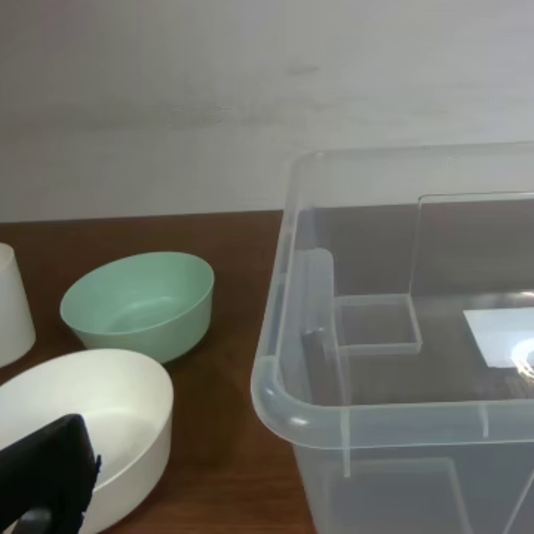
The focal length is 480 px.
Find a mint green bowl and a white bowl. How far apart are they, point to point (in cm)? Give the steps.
Mint green bowl: at (137, 306), depth ~ 43.1 cm
White bowl: at (107, 384), depth ~ 31.5 cm
Gap in the image plane ~ 5.0 cm
Depth gap = 43.1 - 31.5 = 11.6 cm
Distance = sqrt(gap in the image plane**2 + depth gap**2) = sqrt(5.0**2 + 11.6**2) = 12.6 cm
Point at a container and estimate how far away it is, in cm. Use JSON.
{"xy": [482, 309], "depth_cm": 41.1}
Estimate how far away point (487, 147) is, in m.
0.357
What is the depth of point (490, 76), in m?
0.552
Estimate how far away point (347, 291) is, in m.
0.420
